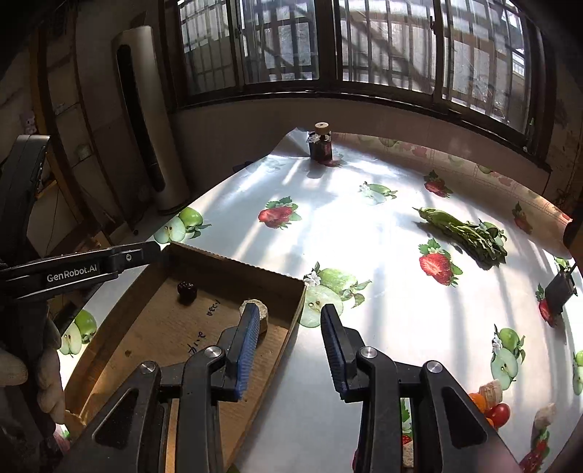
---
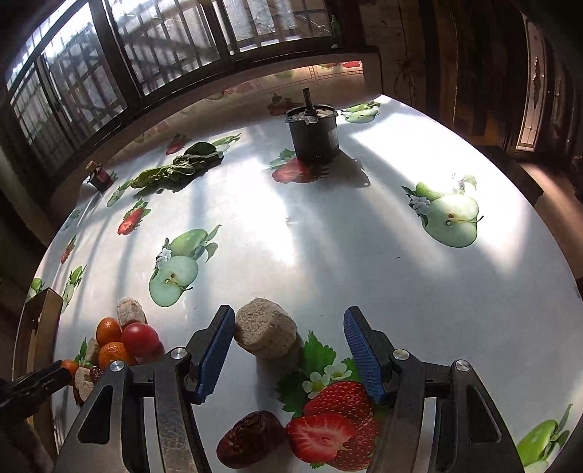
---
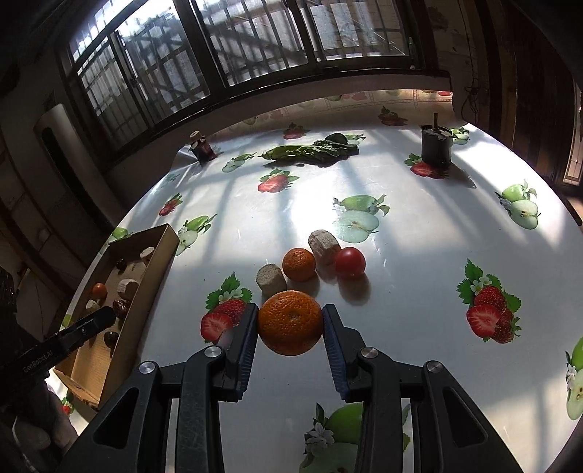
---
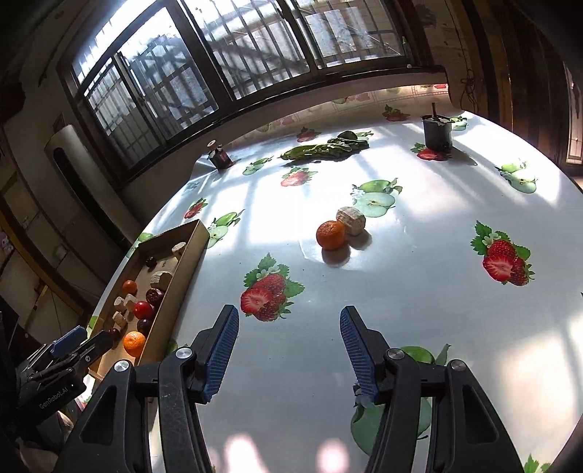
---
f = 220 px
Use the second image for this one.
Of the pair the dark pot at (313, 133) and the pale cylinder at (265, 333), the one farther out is the dark pot.
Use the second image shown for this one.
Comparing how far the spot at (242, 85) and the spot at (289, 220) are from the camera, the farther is the spot at (242, 85).
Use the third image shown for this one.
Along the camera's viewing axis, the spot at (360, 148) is 39.1 cm out.
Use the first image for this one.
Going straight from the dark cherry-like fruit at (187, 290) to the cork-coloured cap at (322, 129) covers 44.5 cm.
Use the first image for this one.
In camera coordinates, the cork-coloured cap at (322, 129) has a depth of 46.3 cm.
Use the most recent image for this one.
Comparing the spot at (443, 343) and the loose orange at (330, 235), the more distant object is the loose orange at (330, 235).
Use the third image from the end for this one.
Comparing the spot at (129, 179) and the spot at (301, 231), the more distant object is the spot at (129, 179).
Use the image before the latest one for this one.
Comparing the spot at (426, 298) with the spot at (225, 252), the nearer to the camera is the spot at (426, 298).
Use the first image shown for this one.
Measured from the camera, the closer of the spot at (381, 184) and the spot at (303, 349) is the spot at (303, 349).
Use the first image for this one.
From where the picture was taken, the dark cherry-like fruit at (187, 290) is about 25.1 cm away.
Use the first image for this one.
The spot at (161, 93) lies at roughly 122.9 cm from the camera.
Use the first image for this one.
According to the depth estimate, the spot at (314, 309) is 24.3 cm from the camera.
